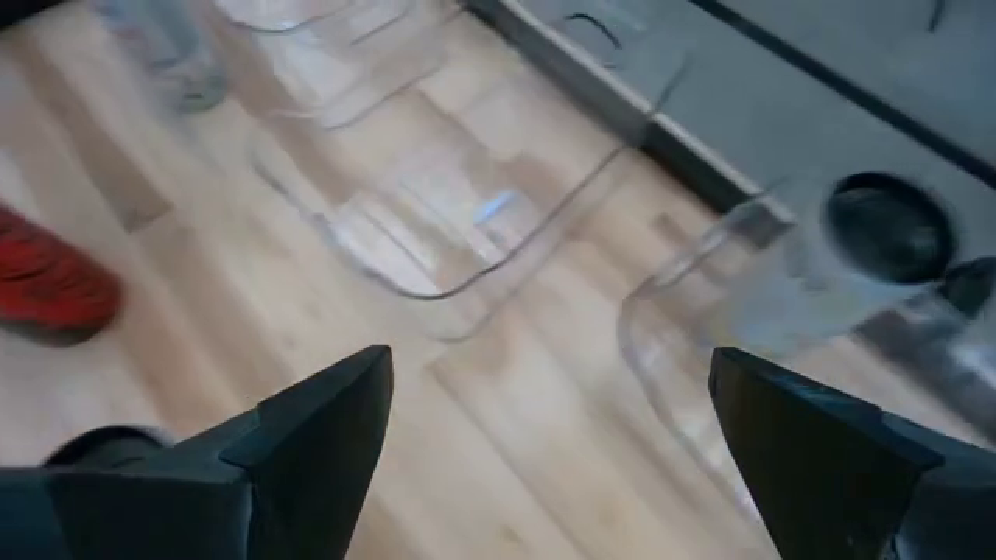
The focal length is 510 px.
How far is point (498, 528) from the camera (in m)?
0.306
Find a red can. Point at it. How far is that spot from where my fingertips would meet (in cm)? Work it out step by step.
Where the fingertips would meet: pixel (557, 369), depth: about 10.9 cm
Red can: pixel (59, 290), depth: about 30.9 cm
Forward = object depth - fingertip depth = 30.9 - 10.9 = 20.0 cm
Right of the fingertips: about -28.7 cm
Down from the fingertips: about -1.4 cm
Total distance = sqrt(forward^2 + right^2 + down^2) = sqrt(20.0^2 + (-28.7)^2 + (-1.4)^2) = 35.0 cm
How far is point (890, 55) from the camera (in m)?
1.600
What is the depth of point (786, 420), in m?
0.082
